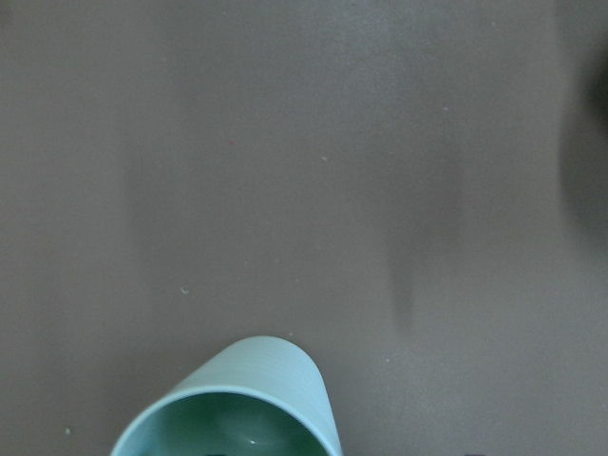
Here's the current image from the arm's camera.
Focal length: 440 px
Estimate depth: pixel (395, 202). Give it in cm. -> 20.5 cm
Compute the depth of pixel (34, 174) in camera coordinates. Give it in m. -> 0.214 m
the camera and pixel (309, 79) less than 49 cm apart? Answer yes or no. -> Yes
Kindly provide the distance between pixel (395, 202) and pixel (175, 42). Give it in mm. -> 128 mm
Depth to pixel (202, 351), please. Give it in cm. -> 21.4 cm
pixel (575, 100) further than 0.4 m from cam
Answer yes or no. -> No
